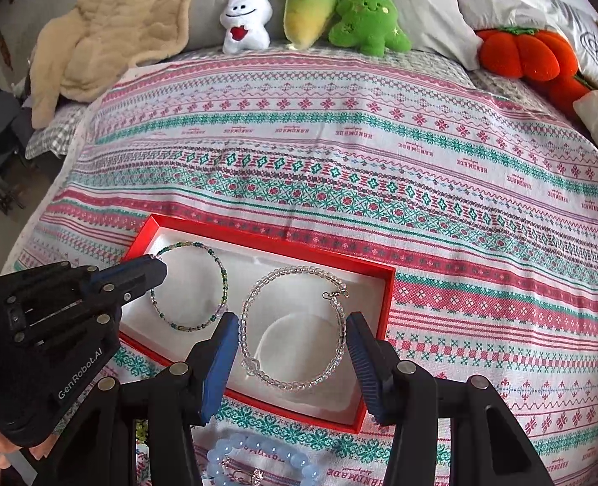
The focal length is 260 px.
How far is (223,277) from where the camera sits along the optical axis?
16.6cm

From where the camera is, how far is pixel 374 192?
8.66 inches

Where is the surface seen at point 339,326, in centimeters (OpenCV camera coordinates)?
(2.3, 4.8, 14.2)

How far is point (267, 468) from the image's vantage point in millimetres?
125

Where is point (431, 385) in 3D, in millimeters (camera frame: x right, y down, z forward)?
(41, 43, 63)

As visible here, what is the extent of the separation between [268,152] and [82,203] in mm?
279

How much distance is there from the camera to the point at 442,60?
428 mm

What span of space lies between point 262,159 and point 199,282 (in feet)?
0.465

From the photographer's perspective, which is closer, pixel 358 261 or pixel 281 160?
pixel 358 261

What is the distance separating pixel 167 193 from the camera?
0.241 metres

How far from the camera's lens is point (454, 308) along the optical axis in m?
0.171

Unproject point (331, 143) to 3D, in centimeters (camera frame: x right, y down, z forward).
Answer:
(3.5, -10.6, 25.9)

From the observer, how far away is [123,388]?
6.1cm

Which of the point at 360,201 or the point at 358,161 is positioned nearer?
the point at 360,201

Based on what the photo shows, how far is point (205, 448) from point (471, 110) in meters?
0.458

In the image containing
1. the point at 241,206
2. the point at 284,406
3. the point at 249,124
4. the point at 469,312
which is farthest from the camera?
the point at 249,124

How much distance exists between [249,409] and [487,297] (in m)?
0.202

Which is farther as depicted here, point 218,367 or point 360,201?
point 360,201

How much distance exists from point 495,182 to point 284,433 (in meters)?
0.319

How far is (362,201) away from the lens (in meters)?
0.212

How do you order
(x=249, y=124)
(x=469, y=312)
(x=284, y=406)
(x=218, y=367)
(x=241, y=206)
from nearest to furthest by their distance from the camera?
(x=218, y=367) → (x=284, y=406) → (x=469, y=312) → (x=241, y=206) → (x=249, y=124)

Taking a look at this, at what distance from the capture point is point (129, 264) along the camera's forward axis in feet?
0.455

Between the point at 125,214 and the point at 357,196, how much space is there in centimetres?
24.4
